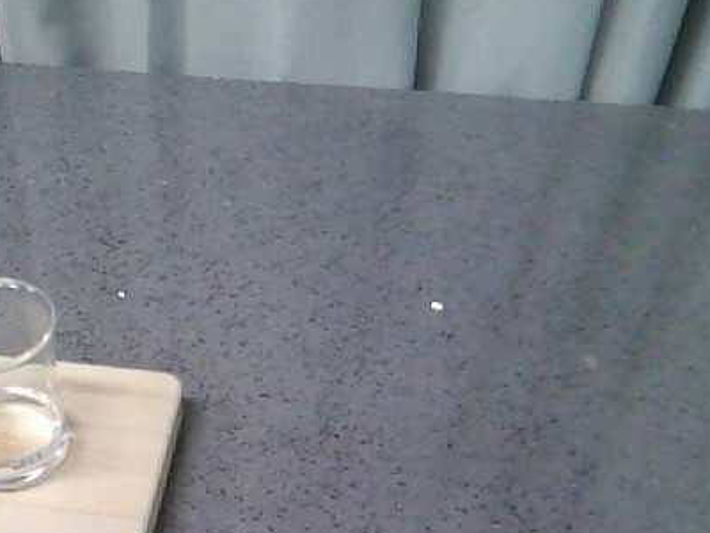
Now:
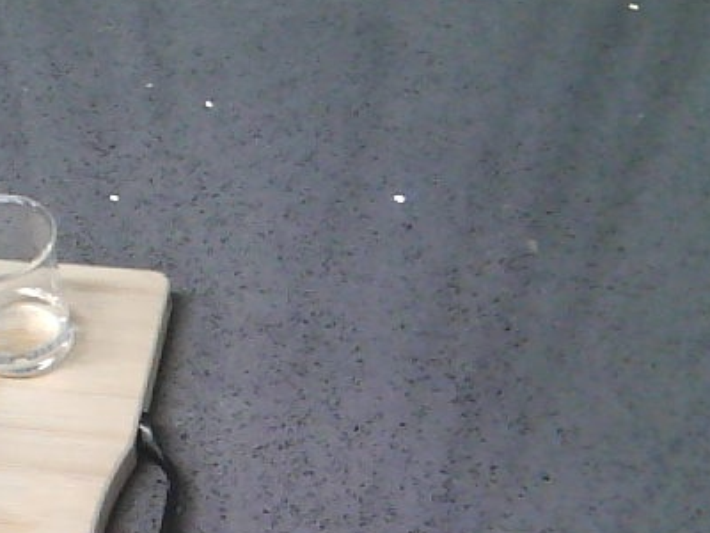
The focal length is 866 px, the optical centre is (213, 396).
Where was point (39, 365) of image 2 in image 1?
[26, 476]
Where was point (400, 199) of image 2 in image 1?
[438, 307]
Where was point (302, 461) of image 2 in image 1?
out of view
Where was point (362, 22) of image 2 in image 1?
[388, 129]
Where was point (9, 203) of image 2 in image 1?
[3, 288]
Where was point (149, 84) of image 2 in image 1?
[164, 182]
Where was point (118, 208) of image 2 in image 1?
[125, 305]
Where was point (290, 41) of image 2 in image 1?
[313, 145]
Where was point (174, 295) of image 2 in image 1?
[186, 401]
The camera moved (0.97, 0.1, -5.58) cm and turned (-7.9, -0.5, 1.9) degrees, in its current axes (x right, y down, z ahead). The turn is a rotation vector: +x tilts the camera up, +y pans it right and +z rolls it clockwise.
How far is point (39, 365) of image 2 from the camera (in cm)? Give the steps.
Match in image 1: (26, 476)
Lens distortion: small
Corrected for the turn = (26, 476) rotated by (7.9, 0.5, -1.9) degrees = (35, 362)
Shift in x = 35 − 39 = -4 px, too small to triangulate
Estimated depth ≈ 36.1 cm
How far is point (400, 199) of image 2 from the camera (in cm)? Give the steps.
Match in image 1: (438, 307)
Lens distortion: small
Corrected for the turn = (438, 307) rotated by (7.9, 0.5, -1.9) degrees = (447, 176)
Shift in x = 447 − 400 = 47 px
Pixels from centre = 447 − 213 = 234 px
Depth = (focal length × move right − pixels from centre × move ahead) ÷ shift = (866 × 0.97 − 234 × (-5.58)) ÷ 47 = (840.02 − (-1305.72)) ÷ 47 = 2145.74 ÷ 47 = 45.7 cm
